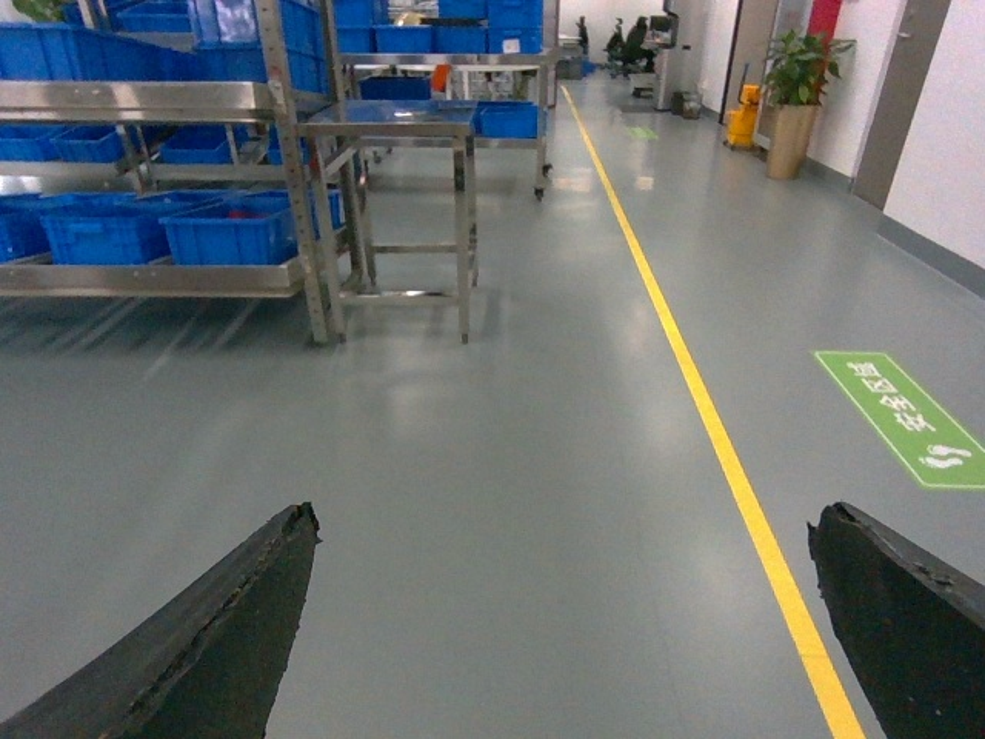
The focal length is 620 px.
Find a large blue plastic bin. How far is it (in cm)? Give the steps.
Pixel: (248, 230)
Edge pixels: (169, 245), (293, 224)
Size in pixels = sqrt((293 - 169)^2 + (245 - 224)^2) = 126 px
Real size: about 39.6 cm
Depth = focal length * real size / size in pixels = 620 * 39.6 / 126 = 194.9 cm
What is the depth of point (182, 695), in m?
0.064
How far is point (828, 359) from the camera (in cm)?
222.3
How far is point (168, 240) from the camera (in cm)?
199.6
